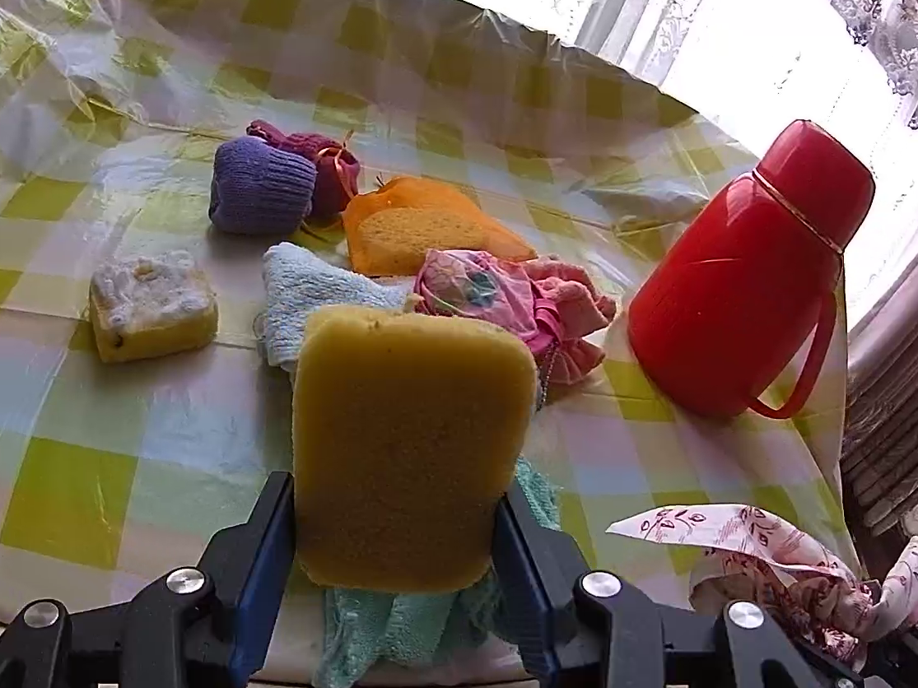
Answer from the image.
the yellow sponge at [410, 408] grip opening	46 mm
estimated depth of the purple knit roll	298 mm
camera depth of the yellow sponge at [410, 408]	98 mm
